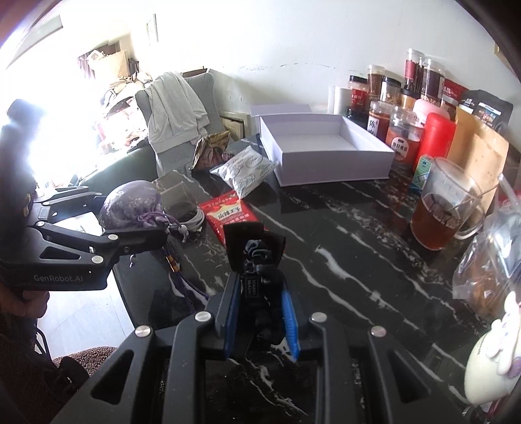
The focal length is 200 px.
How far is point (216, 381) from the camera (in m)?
0.133
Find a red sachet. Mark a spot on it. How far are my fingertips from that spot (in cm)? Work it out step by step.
Where the fingertips would meet: pixel (261, 279), depth: about 12.9 cm
Red sachet: pixel (223, 209), depth: about 27.8 cm
Ahead = object depth - fingertip depth = 27.8 - 12.9 = 14.9 cm
Right of the fingertips: about -5.2 cm
Down from the fingertips: about -5.8 cm
Straight-line distance = sqrt(ahead^2 + right^2 + down^2) = sqrt(14.9^2 + (-5.2)^2 + (-5.8)^2) = 16.8 cm
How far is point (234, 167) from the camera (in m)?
0.302
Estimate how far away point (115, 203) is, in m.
0.144
